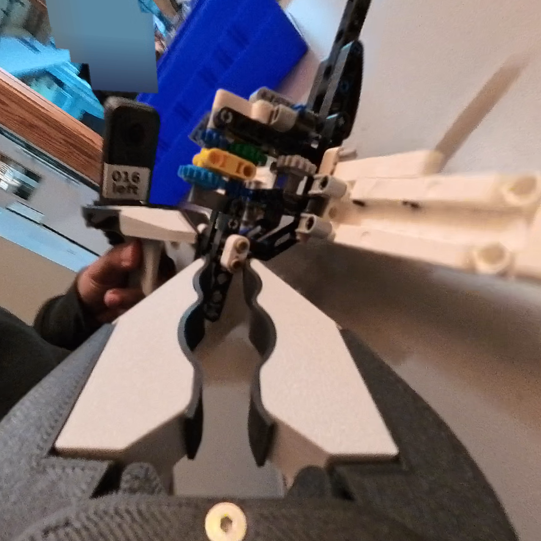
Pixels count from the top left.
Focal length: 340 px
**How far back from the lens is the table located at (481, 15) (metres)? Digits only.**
0.202

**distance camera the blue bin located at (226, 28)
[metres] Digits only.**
0.338

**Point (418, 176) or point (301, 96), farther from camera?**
point (301, 96)

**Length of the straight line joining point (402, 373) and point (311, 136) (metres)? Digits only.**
0.097

